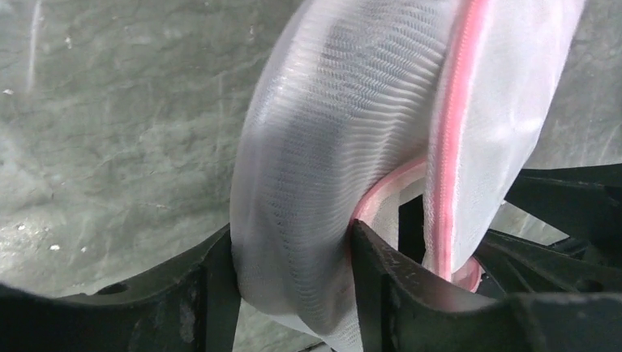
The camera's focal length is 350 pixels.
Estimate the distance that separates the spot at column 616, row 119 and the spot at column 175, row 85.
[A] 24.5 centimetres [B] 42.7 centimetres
B
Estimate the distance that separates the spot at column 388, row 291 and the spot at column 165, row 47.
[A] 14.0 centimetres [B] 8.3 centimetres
A
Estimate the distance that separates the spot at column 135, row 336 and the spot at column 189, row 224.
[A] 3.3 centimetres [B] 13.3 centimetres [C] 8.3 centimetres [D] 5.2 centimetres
B
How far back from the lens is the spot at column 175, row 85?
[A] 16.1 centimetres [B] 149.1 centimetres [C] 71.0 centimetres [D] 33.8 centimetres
A
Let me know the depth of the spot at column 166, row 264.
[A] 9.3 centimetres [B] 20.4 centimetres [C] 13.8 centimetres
A
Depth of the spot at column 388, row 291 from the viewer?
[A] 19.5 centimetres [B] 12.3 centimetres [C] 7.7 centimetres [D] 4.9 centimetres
C
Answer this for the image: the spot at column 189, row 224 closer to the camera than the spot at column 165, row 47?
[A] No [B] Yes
A
